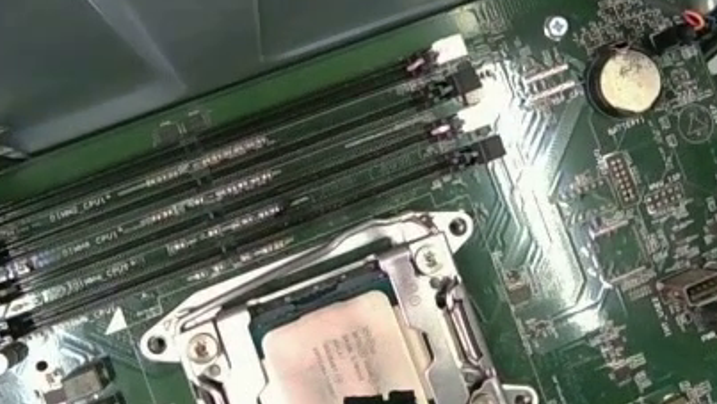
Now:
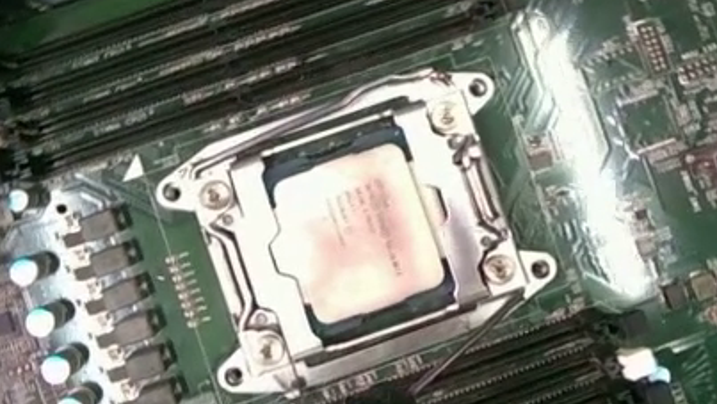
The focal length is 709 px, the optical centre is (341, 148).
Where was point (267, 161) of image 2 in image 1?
[253, 310]
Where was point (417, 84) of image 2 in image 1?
[399, 226]
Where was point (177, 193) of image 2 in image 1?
[162, 344]
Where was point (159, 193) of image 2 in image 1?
[143, 345]
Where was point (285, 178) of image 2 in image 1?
[273, 328]
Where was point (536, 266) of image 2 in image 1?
[519, 398]
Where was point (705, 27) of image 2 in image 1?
[669, 158]
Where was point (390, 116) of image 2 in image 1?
[374, 260]
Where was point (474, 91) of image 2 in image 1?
[454, 230]
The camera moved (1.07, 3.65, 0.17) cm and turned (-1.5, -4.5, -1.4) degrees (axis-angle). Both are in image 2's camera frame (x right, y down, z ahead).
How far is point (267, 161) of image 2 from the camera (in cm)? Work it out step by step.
Same point in image 1: (253, 310)
Lens distortion: small
Without the rotation = (253, 310) rotated by (1.5, 4.5, 1.4) degrees = (306, 288)
Shift in y = 288 − 161 = 127 px
Pixels from centre = 288 − 148 = 140 px
Depth = (focal length × move down − pixels from centre × move ahead) / shift = (709 × 3.65 − 140 × 0.17) / 127 = (2587.85 − 23.8) / 127 = 2564.05 / 127 = 20.2 cm
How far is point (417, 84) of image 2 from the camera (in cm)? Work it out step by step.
Same point in image 1: (399, 226)
Lens distortion: small
Without the rotation = (399, 226) rotated by (1.5, 4.5, 1.4) degrees = (454, 210)
Shift in y = 210 − 84 = 126 px
Pixels from centre = 210 − 148 = 62 px
Depth = (focal length × move down − pixels from centre × move ahead) / shift = (709 × 3.65 − 62 × 0.17) / 126 = (2587.85 − 10.54) / 126 = 2577.31 / 126 = 20.5 cm
